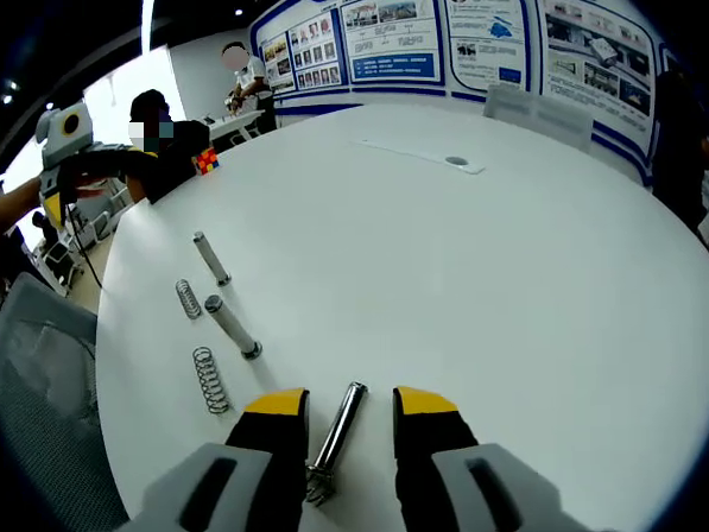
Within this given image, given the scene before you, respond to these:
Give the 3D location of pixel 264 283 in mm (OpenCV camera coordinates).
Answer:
(-81, 15, 216)

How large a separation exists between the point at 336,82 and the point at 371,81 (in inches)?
22.56

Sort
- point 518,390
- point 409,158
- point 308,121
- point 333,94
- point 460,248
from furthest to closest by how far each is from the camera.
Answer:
point 333,94 > point 308,121 > point 409,158 > point 460,248 > point 518,390

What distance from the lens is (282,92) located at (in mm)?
3263

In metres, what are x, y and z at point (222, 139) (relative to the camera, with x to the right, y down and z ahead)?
(-1.186, -1.156, 1.837)

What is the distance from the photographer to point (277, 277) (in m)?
0.219

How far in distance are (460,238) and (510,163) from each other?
284mm

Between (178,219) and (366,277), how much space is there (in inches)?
14.58

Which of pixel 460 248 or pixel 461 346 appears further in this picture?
pixel 460 248

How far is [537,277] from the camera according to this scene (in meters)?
0.180

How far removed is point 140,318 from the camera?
7.83 inches

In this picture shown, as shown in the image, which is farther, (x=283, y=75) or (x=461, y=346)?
(x=283, y=75)

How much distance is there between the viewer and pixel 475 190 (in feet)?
0.973

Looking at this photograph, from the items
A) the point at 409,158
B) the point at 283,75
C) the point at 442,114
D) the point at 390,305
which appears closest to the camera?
the point at 390,305

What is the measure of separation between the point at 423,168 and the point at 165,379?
418 mm

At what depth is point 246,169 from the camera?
0.479m

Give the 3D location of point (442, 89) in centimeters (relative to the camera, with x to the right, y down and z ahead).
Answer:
(77.3, -155.7, 170.8)

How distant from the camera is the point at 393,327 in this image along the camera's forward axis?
0.552ft

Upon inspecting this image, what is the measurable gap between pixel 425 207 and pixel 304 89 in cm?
370.2

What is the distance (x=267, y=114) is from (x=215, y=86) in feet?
7.768

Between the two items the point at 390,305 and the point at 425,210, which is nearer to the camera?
the point at 390,305

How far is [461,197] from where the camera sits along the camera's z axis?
285mm

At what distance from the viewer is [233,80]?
10.344ft
